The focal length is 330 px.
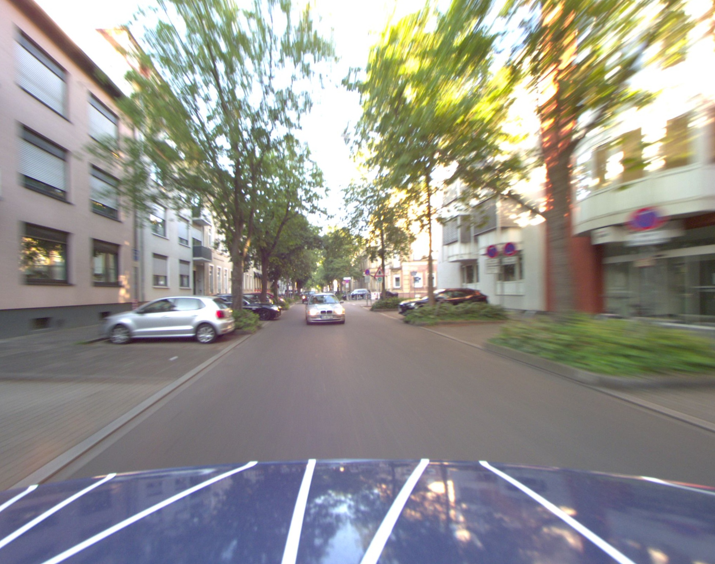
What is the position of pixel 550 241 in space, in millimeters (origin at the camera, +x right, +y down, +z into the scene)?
(3957, -836, 7669)

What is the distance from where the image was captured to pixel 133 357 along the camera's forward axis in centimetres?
749

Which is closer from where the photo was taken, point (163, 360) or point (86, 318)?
point (163, 360)

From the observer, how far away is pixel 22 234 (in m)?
9.05

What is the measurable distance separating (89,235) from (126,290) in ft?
10.9

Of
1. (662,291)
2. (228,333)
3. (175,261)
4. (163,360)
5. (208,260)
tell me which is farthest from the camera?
(208,260)

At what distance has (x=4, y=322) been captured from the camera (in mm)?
8241

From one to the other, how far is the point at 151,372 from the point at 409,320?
11.2 m

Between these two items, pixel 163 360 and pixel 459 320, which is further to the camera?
pixel 459 320

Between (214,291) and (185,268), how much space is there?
6890 mm

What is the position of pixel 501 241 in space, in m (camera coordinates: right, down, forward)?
(7.21, -2.05, 18.51)

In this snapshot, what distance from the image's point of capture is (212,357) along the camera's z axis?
314 inches

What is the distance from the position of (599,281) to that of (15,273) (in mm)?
20433

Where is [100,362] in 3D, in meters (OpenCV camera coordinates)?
(-5.86, 1.83, 6.78)

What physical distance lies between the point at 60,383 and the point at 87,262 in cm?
880

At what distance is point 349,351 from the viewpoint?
8784mm

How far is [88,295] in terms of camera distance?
1177cm

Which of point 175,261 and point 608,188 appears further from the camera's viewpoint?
point 175,261

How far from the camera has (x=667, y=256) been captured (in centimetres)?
1247

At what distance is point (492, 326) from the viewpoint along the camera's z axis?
14.0 meters

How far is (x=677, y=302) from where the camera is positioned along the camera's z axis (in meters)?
15.1

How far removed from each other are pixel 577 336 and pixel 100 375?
29.9 ft

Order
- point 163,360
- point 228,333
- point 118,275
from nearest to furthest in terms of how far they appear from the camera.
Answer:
point 163,360, point 228,333, point 118,275
